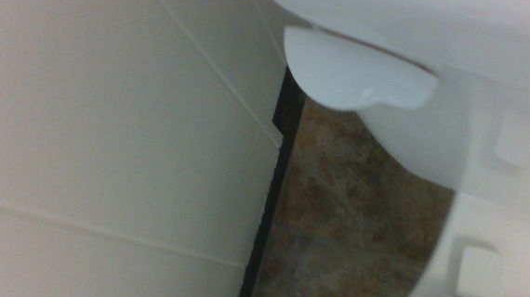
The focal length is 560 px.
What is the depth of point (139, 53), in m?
0.444
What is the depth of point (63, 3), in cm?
35.5
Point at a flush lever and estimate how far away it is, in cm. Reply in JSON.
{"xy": [358, 73], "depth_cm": 25.3}
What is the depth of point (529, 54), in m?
0.209
